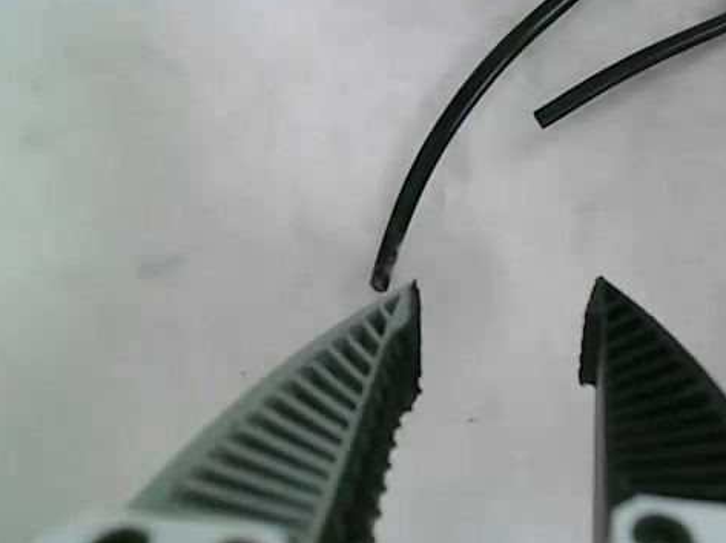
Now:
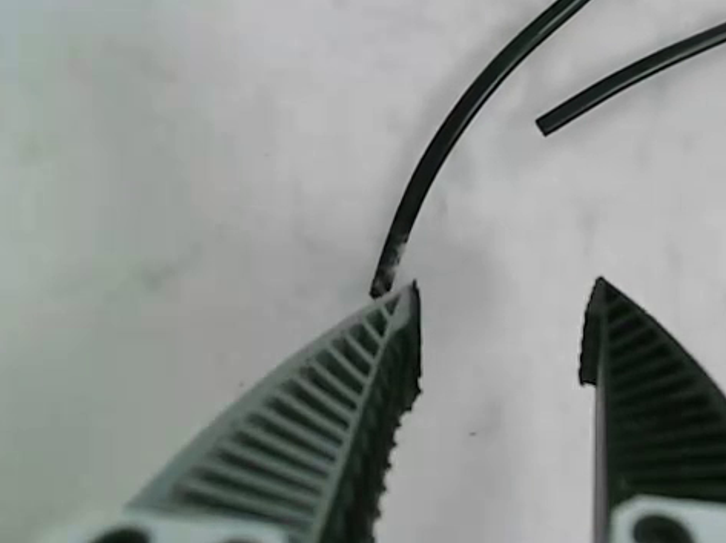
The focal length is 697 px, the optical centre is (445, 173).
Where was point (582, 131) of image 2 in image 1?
[579, 123]
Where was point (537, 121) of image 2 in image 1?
[535, 113]
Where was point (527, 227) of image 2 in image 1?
[524, 220]
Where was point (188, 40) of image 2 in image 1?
[186, 34]
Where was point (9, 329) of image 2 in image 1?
[10, 322]
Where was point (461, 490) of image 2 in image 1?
[459, 481]
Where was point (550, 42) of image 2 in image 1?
[547, 35]
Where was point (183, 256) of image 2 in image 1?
[182, 250]
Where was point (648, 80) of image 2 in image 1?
[645, 73]
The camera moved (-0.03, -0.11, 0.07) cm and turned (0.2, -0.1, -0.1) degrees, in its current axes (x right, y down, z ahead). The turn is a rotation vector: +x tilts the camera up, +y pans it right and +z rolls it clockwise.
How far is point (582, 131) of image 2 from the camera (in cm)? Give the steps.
Match in image 1: (579, 123)
Lens distortion: small
With the camera's turn undone = (579, 123) rotated by (-0.2, 0.1, 0.1) degrees = (580, 126)
Shift in y = 126 - 131 = -5 px, too small to triangulate
Depth by eye ≈ 14.3 cm
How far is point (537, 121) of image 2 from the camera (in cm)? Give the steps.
Match in image 1: (535, 113)
Lens distortion: small
With the camera's turn undone = (535, 113) rotated by (-0.2, 0.1, 0.1) degrees = (536, 116)
Shift in y = 116 - 121 = -5 px, too small to triangulate
Depth by eye ≈ 14.3 cm
